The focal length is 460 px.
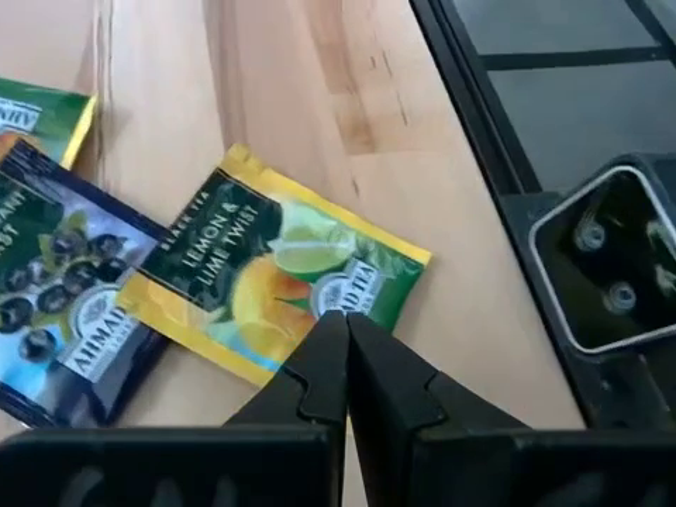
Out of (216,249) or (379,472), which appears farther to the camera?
(216,249)

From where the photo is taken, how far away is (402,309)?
141mm

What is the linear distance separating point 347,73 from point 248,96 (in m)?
0.041

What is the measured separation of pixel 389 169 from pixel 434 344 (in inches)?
2.52

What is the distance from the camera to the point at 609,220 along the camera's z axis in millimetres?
125

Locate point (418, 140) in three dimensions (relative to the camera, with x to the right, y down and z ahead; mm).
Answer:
(30, -43, 174)

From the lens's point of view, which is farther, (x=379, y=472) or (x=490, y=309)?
(x=490, y=309)

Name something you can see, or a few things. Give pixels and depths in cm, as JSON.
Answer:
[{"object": "dark blue blackcurrant sachet", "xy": [24, 304], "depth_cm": 12.0}]

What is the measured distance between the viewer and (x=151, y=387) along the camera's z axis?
12.1cm

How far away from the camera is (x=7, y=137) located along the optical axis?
5.50 inches

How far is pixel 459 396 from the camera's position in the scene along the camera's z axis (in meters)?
0.068

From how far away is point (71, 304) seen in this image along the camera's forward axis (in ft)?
0.401

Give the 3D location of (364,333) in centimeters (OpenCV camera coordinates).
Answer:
(0.5, 1.6, 9.2)

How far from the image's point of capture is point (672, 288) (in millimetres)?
111

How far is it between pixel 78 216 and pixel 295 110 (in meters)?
0.084

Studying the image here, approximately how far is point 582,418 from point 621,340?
2.9 cm

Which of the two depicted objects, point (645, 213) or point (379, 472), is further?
point (645, 213)

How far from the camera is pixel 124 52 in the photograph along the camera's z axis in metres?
0.170
